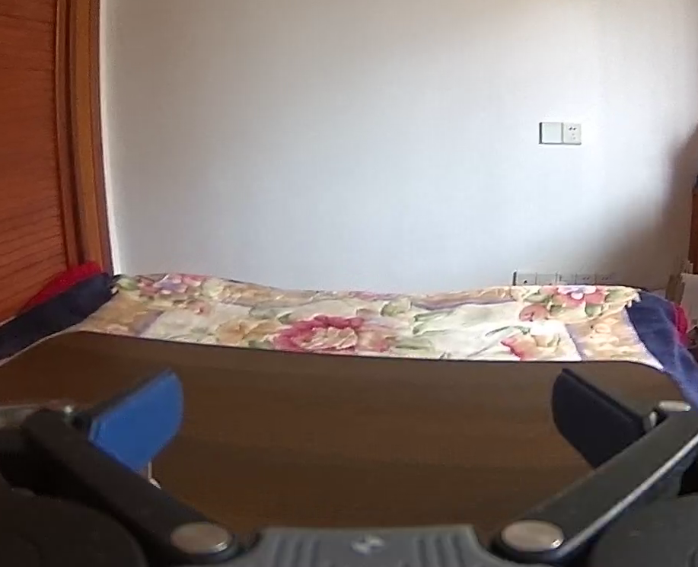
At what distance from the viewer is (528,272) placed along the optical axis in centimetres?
213.3

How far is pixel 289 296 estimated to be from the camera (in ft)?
5.07

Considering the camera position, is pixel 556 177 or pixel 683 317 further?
pixel 556 177

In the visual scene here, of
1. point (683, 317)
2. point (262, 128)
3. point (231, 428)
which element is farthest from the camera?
point (262, 128)

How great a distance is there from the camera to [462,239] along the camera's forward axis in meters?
2.15

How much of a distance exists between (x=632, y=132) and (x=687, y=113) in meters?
0.26

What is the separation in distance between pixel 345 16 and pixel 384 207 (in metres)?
0.76

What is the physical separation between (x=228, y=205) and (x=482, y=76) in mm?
1138

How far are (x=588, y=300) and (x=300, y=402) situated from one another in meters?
1.09

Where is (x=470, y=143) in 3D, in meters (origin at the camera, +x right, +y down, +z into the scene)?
(0.456, -0.524, 2.042)

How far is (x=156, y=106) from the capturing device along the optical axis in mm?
2221

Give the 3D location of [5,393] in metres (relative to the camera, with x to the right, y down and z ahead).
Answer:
(-0.332, 0.111, 0.466)

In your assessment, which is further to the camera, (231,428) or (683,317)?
(683,317)

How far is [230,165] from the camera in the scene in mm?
2235

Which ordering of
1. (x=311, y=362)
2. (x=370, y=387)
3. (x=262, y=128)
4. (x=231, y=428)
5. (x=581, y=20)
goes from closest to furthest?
(x=231, y=428) < (x=370, y=387) < (x=311, y=362) < (x=581, y=20) < (x=262, y=128)

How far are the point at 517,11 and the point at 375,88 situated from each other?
622 mm

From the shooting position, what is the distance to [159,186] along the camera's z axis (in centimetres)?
231.8

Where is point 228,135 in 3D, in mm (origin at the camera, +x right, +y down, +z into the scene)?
(-491, -596, 2200)

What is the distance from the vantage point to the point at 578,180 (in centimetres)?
200.1

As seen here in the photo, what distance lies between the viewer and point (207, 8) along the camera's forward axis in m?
2.07

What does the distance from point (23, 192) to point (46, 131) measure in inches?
6.86

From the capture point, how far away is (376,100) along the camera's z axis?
2.06 m

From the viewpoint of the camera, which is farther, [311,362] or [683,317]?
[683,317]
